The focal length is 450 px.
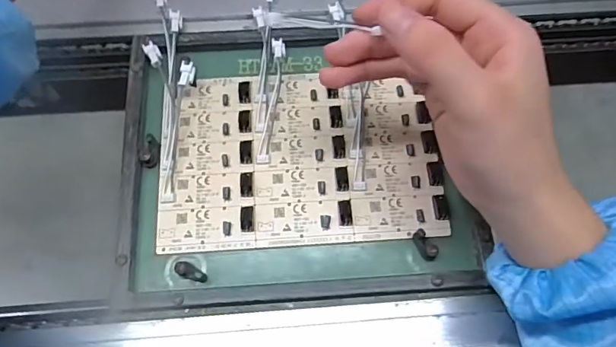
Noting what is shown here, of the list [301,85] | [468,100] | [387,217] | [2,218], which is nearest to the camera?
[468,100]

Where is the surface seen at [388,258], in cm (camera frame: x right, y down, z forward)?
(5.3, 5.6, 29.9)

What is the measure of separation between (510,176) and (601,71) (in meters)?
0.358

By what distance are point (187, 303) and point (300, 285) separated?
7.0 cm

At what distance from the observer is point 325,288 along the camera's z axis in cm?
28.0

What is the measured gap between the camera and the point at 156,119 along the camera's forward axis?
0.328 meters

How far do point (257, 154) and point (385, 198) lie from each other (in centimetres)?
9.5

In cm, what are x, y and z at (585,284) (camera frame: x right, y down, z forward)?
(12.2, 4.9, 19.8)

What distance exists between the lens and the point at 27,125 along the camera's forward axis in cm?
47.6

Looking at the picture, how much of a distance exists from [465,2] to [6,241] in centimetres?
48.6

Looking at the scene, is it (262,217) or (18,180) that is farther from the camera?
(18,180)

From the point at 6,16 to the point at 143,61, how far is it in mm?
123

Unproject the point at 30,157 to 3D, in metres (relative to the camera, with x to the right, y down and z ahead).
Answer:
(-0.296, -0.017, 0.480)

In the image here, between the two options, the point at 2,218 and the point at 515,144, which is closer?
the point at 515,144

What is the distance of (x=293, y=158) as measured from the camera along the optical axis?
32.0 cm

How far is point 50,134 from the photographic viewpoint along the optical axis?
49.3 cm

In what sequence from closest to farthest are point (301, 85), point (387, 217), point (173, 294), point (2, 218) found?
point (173, 294)
point (387, 217)
point (301, 85)
point (2, 218)

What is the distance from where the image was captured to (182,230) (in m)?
0.301

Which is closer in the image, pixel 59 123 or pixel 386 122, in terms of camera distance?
pixel 386 122

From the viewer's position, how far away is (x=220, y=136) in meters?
0.325

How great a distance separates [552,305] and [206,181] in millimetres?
219

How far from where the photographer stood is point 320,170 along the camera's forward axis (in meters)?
0.317

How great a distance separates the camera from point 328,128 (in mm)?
327
